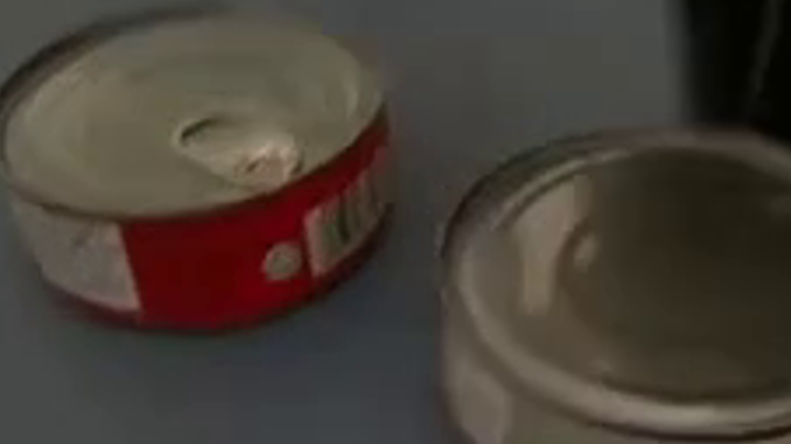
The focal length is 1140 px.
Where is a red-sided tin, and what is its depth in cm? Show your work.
Location: (190, 124)
Edge pixels: (5, 167), (386, 167)
Size in the image = 386 − 5 = 381 px
True size ≈ 8.1 cm
Distance from the camera = focal length × true size / size in the image = 1140 × 8.1 / 381 = 24.2 cm
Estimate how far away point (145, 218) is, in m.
0.230
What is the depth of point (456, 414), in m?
0.218
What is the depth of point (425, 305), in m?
0.251
